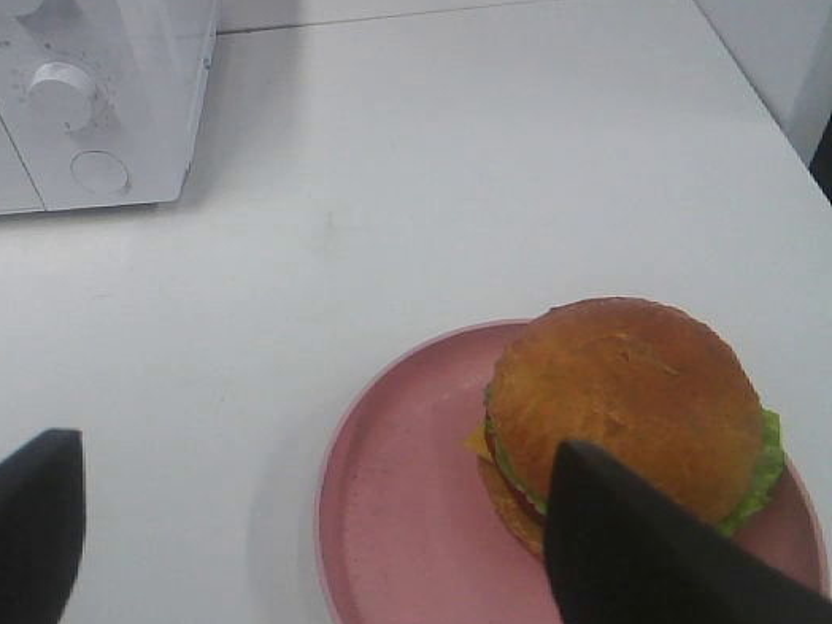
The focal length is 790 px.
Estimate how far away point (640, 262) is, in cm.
46.6
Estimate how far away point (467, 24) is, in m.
0.674
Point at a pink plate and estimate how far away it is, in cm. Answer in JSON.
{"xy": [394, 550], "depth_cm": 35.6}
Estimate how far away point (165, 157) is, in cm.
50.9
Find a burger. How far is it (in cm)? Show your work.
Location: (618, 402)
Opposite edges: (470, 438), (762, 406)
Apparent size = sqrt((762 - 470)**2 + (438 - 406)**2) = 294 px
Real size ~ 11.6 cm
Depth = focal length * real size / apparent size = 790 * 11.6 / 294 = 31.2 cm
